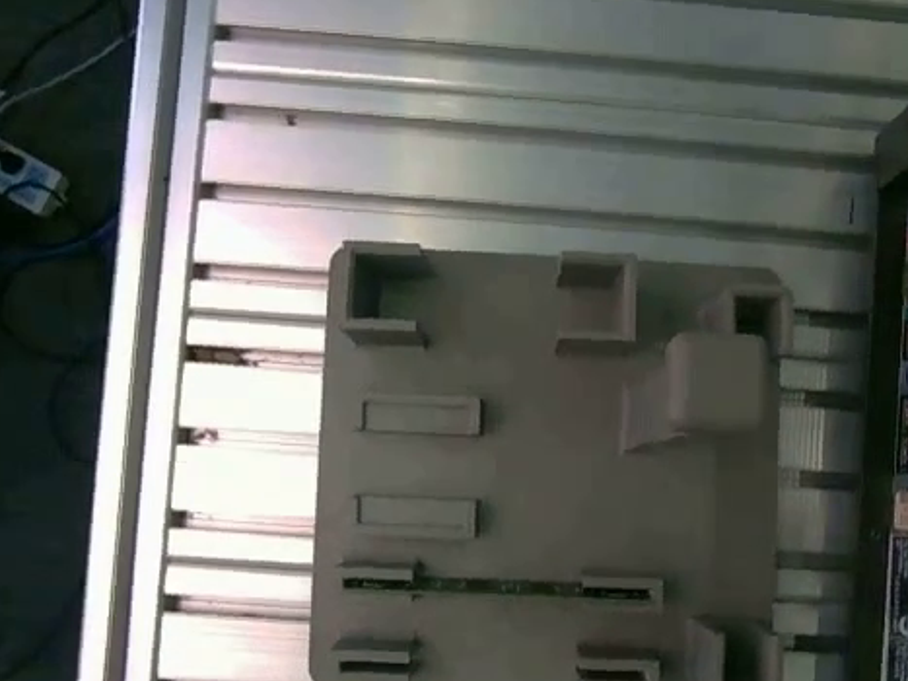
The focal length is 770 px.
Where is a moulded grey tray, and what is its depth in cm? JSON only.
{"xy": [549, 473], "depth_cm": 36.1}
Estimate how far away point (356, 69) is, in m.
0.38
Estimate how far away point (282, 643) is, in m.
0.36
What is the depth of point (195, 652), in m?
0.36
